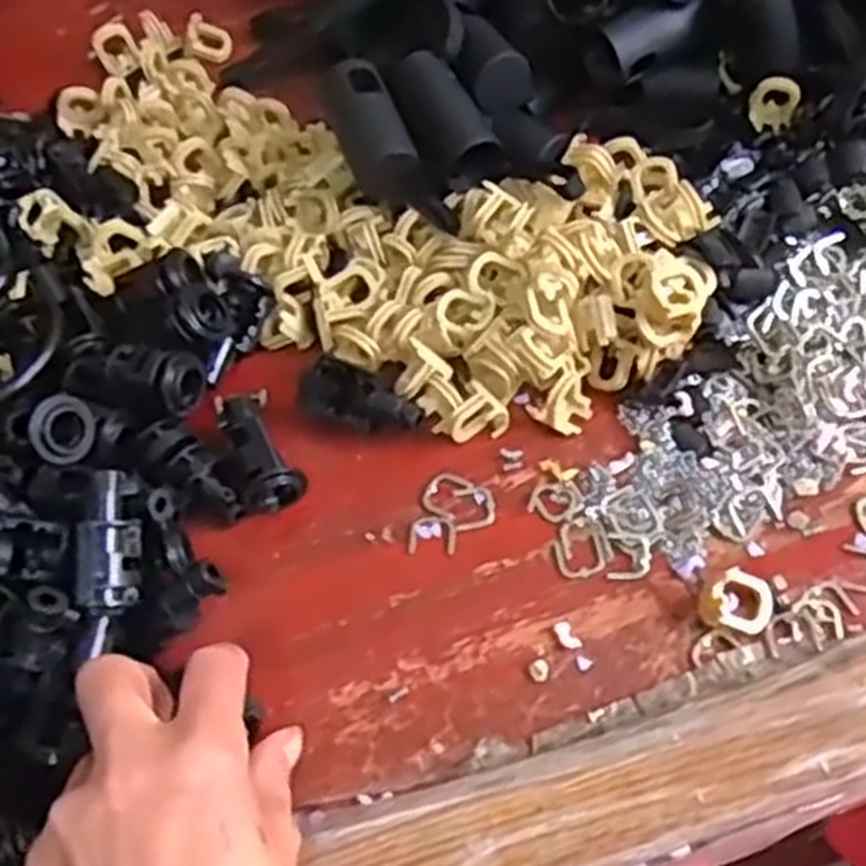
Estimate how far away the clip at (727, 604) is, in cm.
37.9
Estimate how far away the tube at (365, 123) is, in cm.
46.8
